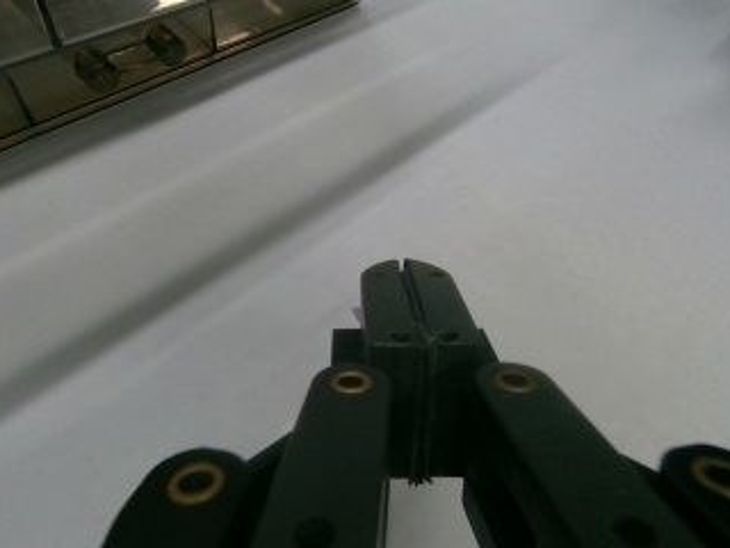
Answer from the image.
Can you tell how far the spot at pixel x=576, y=323 is from the camera? Measure in inches. Number only.
6.2
How far is the spot at pixel x=238, y=238 from me, looking through this camera? Measure in inches. Number only.
6.1
camera to the spot at pixel x=701, y=204 distance pls
Measure in inches. Number only.
7.7
